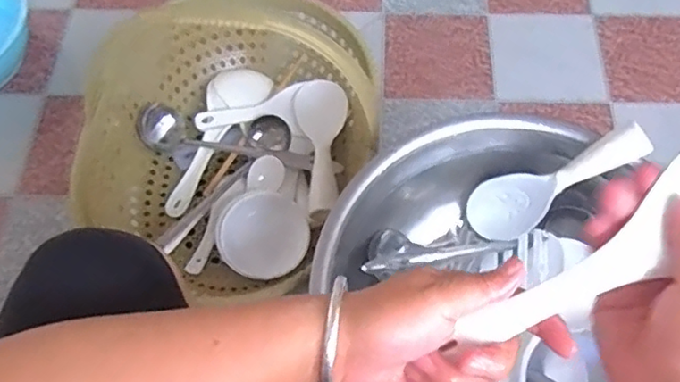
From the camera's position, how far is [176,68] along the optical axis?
0.774 metres

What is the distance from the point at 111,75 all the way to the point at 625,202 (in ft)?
1.708

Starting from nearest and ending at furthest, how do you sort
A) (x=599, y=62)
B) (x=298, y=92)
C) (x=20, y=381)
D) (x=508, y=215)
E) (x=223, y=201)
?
(x=20, y=381)
(x=508, y=215)
(x=223, y=201)
(x=298, y=92)
(x=599, y=62)

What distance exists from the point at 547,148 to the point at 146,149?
470 millimetres

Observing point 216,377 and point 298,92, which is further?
point 298,92

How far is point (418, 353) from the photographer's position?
31.4 centimetres

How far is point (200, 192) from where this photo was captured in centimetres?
72.3

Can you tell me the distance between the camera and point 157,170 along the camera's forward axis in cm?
73.6

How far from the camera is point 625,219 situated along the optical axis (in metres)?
0.328

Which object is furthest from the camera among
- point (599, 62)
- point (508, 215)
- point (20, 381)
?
point (599, 62)

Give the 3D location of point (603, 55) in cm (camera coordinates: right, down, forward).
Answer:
(45.2, -23.2, 99.1)

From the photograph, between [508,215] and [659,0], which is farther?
[659,0]

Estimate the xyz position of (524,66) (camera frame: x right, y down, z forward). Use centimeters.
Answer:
(31.1, -21.1, 98.1)

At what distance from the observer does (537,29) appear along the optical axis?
1.020 meters

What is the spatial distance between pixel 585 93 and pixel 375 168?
55.3cm

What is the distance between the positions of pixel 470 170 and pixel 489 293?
12.30 inches

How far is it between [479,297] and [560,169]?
0.325 meters

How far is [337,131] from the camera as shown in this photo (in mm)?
724

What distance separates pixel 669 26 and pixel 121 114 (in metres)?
0.911

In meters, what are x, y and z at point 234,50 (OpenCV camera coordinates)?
(-0.142, -0.190, 0.795)

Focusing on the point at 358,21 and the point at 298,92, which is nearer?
the point at 298,92

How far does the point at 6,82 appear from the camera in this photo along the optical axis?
100.3cm

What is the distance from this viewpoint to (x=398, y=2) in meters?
1.062
